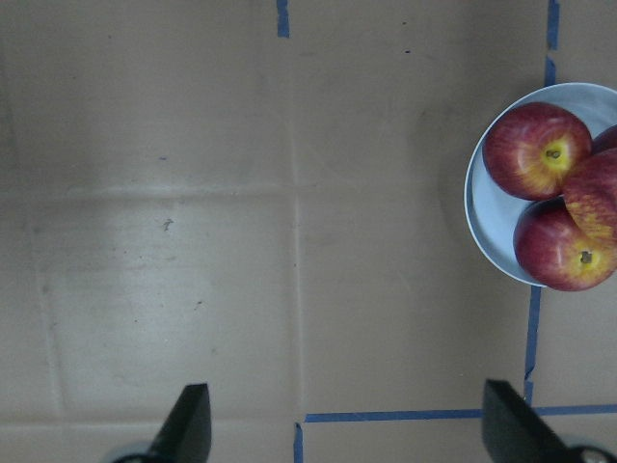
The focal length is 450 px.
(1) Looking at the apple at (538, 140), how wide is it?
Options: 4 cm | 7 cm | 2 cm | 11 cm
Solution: 7 cm
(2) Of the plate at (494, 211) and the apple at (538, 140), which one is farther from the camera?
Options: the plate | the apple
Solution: the plate
